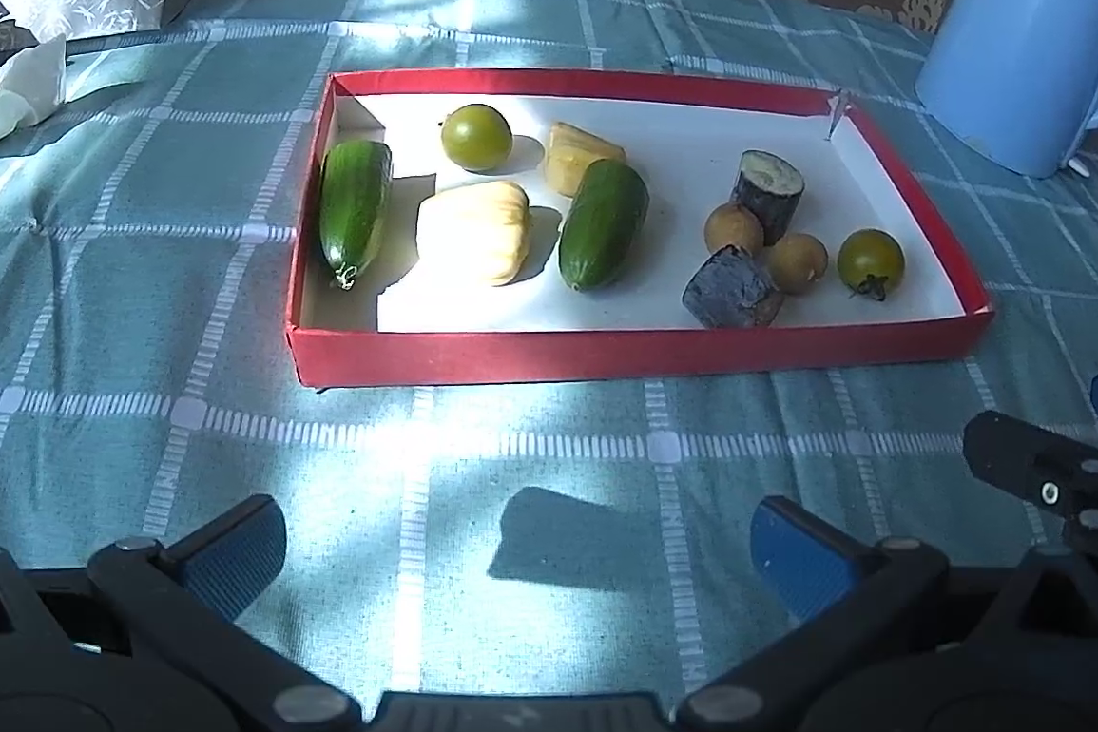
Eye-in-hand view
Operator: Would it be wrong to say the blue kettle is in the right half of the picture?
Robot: no
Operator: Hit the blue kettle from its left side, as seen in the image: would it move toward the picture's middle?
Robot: no
